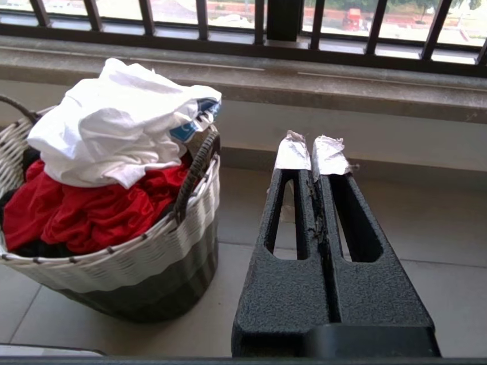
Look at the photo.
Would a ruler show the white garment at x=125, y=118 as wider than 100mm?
Yes

